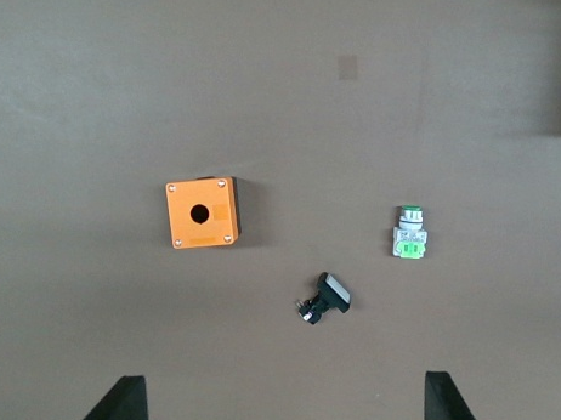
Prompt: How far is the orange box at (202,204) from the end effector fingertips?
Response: 0.401m in a straight line.

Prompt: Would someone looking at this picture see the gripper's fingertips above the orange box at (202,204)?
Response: No.

